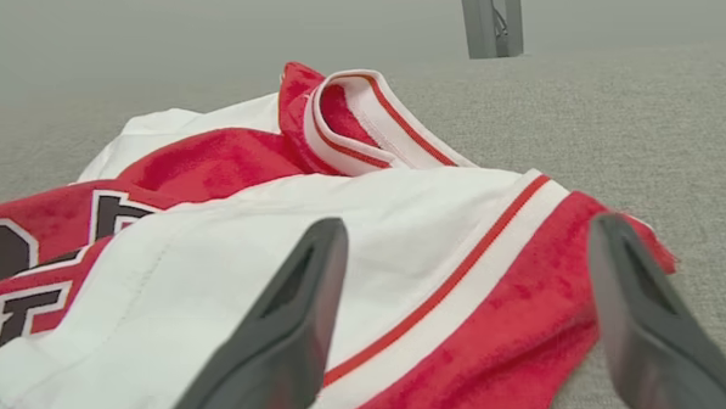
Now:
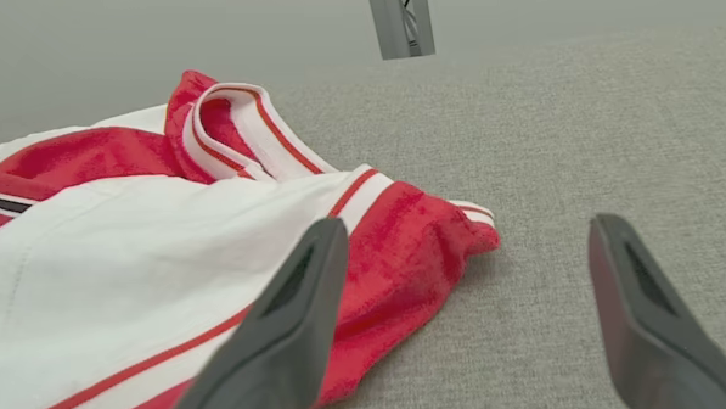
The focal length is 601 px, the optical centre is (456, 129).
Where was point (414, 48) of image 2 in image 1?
[502, 50]
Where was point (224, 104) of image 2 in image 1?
[338, 91]
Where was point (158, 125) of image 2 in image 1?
[272, 120]
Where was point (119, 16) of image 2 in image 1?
[215, 1]
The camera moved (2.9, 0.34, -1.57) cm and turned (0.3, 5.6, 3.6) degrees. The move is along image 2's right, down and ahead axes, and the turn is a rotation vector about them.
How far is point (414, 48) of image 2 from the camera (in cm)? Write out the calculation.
Match in image 1: (502, 50)
Lens distortion: small
Corrected for the turn = (502, 50) rotated by (-0.3, -5.6, -3.6) degrees = (438, 52)
Shift in x = 438 - 414 = 24 px
Pixels from centre = 438 - 456 = -18 px
Depth = (focal length * move right - pixels from centre * move ahead) / shift = (601 * 2.9 - (-18) * (-1.57)) / 24 = (1742.9 - 28.26) / 24 = 1714.64 / 24 = 71.4 cm
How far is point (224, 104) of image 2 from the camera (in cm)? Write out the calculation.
Match in image 1: (338, 91)
Lens distortion: small
Corrected for the turn = (338, 91) rotated by (-0.3, -5.6, -3.6) degrees = (274, 103)
Shift in x = 274 - 224 = 50 px
Pixels from centre = 274 - 456 = -182 px
Depth = (focal length * move right - pixels from centre * move ahead) / shift = (601 * 2.9 - (-182) * (-1.57)) / 50 = (1742.9 - 285.74) / 50 = 1457.16 / 50 = 29.1 cm
